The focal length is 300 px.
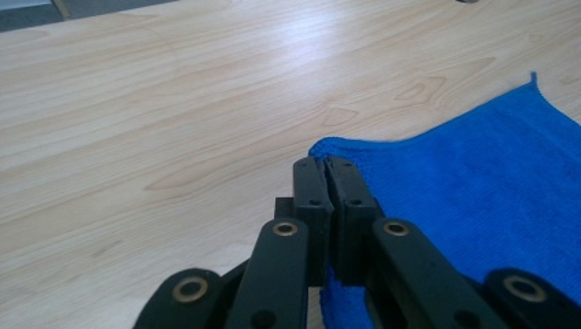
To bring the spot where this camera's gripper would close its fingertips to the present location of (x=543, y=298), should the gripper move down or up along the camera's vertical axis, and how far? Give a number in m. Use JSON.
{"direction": "down", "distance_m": 0.017}

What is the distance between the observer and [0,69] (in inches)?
8.37

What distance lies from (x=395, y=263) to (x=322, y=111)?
6.93 inches

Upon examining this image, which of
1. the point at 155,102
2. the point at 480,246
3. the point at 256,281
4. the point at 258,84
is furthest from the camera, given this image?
the point at 258,84

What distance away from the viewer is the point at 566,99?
266 millimetres

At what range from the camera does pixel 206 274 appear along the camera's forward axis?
0.204 ft

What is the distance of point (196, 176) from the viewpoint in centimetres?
18.5

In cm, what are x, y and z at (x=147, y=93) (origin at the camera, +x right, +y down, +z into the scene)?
(-10.5, -5.2, 21.6)

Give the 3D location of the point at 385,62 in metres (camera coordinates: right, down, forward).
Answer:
(0.085, -0.092, 0.265)

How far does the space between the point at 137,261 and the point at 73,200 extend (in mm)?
55

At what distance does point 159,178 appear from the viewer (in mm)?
182

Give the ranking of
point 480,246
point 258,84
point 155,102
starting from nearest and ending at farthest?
point 480,246
point 155,102
point 258,84

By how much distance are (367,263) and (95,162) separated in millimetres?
178

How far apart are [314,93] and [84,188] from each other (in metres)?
0.168

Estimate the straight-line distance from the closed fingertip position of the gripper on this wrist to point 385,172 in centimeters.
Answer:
10.3

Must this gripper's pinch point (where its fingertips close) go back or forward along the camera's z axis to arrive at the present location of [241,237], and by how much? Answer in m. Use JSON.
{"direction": "forward", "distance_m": 0.055}

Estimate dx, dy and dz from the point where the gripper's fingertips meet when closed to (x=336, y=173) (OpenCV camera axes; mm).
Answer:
(5, -5, -16)

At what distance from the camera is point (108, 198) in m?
0.172

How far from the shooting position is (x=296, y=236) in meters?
0.070

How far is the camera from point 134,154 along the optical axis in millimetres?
189

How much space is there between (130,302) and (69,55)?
196mm

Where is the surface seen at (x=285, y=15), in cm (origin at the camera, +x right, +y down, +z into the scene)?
(-0.5, -14.4, 28.6)

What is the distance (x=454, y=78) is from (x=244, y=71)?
18.5cm

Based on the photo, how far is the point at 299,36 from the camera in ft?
0.891

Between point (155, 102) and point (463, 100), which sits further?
point (463, 100)

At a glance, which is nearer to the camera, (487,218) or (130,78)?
(487,218)

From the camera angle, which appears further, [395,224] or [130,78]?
[130,78]
